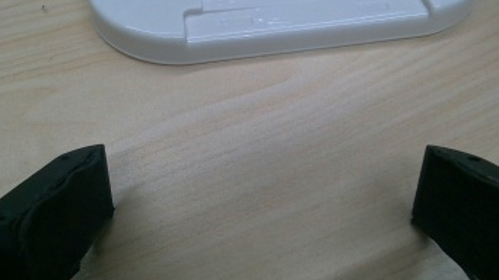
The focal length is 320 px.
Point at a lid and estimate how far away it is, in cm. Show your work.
Position in the image: (275, 6)
Edges: (94, 15), (466, 15)
Size in the image = 466 - 94 = 372 px
Physical size ≈ 14.6 cm
Distance = focal length × physical size / size in the image = 320 × 14.6 / 372 = 12.6 cm
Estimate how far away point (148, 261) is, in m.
0.091
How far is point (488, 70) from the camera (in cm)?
12.1
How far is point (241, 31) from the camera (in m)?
0.116
